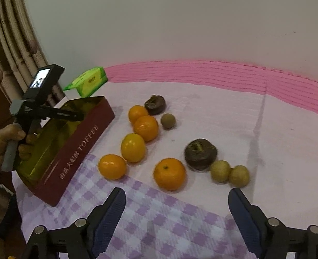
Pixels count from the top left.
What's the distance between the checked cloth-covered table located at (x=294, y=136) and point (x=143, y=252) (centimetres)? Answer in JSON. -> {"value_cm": 27.1}
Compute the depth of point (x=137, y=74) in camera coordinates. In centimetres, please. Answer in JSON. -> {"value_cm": 50.1}
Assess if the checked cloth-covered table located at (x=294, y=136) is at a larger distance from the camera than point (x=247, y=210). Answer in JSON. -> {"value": true}
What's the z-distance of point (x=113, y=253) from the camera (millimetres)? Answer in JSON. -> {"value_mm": 142}
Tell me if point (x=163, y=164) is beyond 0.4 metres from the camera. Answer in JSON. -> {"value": false}
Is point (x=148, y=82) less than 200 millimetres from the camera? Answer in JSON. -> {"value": false}
